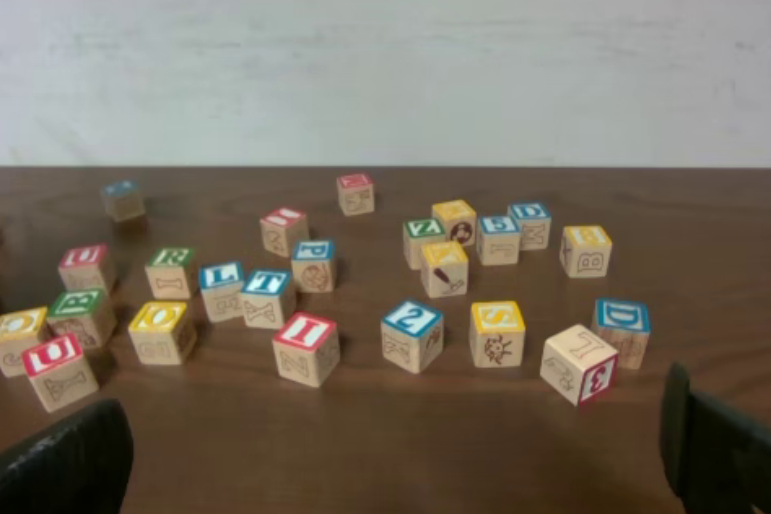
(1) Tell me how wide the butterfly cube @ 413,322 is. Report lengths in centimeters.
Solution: 4.2 cm
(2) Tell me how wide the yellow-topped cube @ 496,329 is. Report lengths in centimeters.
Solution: 3.2 cm
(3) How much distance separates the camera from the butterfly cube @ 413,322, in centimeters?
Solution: 32.8 cm
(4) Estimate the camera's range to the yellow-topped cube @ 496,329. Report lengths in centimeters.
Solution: 32.1 cm
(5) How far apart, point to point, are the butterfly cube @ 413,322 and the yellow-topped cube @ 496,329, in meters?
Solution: 0.051 m
